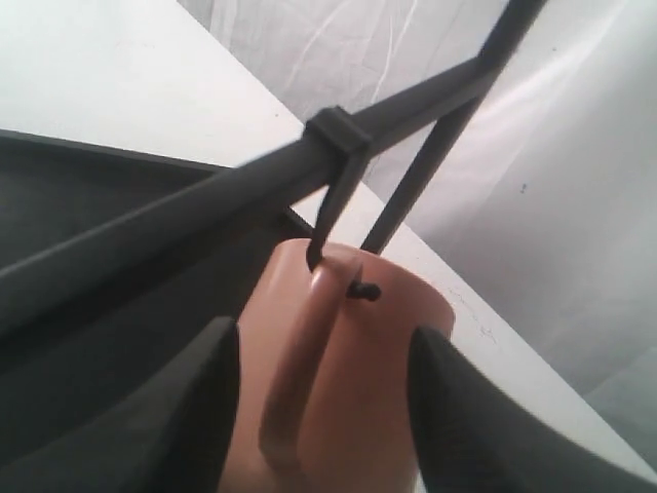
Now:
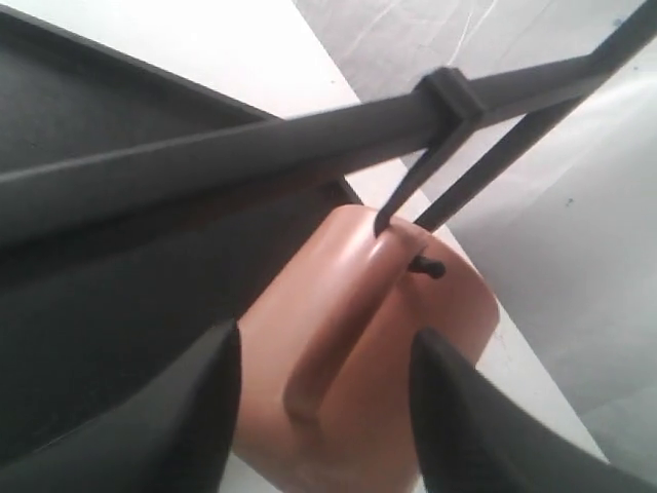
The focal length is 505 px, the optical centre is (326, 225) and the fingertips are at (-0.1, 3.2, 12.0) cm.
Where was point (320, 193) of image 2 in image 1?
[269, 228]
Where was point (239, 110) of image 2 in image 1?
[188, 169]
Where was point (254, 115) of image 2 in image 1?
[203, 170]
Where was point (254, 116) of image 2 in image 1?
[202, 172]
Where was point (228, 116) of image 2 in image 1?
[179, 177]
